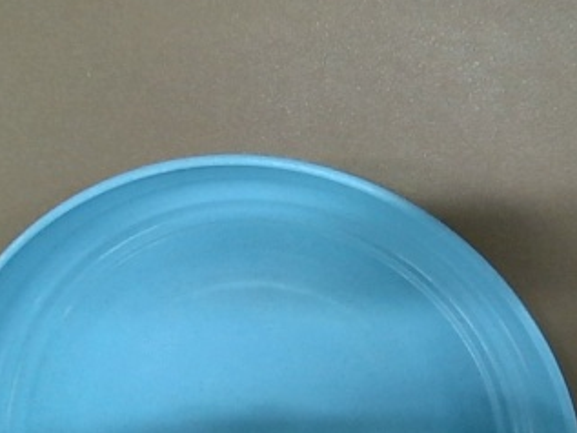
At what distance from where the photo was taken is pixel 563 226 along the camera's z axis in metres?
0.208

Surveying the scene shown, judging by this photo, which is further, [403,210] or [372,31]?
[372,31]

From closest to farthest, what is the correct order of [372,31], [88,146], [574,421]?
[574,421] → [372,31] → [88,146]

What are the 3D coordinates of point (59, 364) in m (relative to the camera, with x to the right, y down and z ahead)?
(-0.074, 0.048, 0.236)

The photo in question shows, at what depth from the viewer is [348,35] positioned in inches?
8.52

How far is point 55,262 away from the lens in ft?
0.735

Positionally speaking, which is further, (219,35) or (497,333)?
(219,35)

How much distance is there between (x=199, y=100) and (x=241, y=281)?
5.8 cm

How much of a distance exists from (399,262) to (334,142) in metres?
0.043

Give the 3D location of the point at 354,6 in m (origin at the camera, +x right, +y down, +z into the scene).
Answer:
(0.020, -0.064, 0.215)

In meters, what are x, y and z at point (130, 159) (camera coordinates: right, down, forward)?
(-0.050, -0.018, 0.233)

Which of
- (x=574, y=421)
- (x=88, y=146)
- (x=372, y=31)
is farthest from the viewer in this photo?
(x=88, y=146)

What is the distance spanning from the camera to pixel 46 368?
0.236m

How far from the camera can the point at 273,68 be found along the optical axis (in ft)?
0.727

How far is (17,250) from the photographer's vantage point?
8.50 inches

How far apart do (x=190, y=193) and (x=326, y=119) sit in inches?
1.87

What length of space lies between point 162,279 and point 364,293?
0.211 feet

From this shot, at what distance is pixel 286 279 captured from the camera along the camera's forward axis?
220 mm

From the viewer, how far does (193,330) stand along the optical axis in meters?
0.228

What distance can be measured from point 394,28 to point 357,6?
0.043 ft

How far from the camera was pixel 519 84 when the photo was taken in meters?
0.208

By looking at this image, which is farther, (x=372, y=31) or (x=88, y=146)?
(x=88, y=146)

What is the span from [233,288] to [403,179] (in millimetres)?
63
